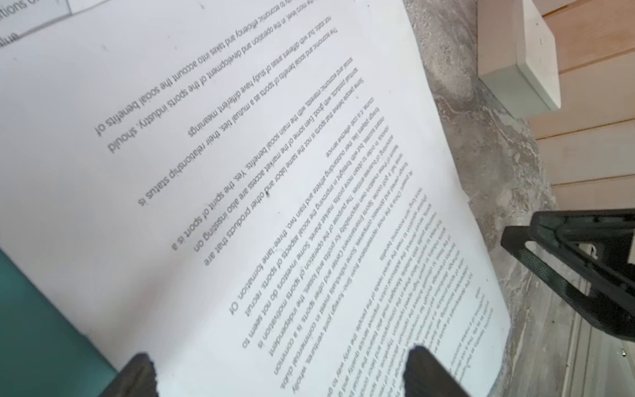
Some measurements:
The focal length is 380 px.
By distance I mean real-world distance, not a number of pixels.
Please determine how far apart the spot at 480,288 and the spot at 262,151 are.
8.4 inches.
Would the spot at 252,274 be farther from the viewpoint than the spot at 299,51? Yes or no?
No.
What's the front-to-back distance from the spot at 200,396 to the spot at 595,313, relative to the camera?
5.7 inches.
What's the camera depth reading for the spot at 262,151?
6.3 inches.
